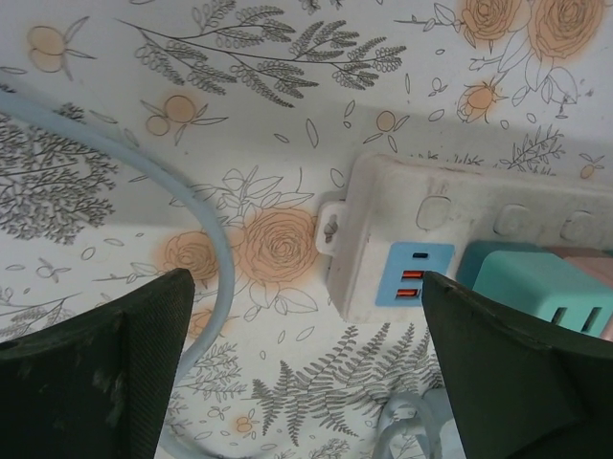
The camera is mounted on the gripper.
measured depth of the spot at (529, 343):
8 centimeters
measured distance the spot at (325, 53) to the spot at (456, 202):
8 centimeters
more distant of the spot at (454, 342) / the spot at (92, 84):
The spot at (92, 84)
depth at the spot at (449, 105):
18 centimeters
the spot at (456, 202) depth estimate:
16 centimeters
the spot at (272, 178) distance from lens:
17 centimeters
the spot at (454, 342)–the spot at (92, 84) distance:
16 centimeters
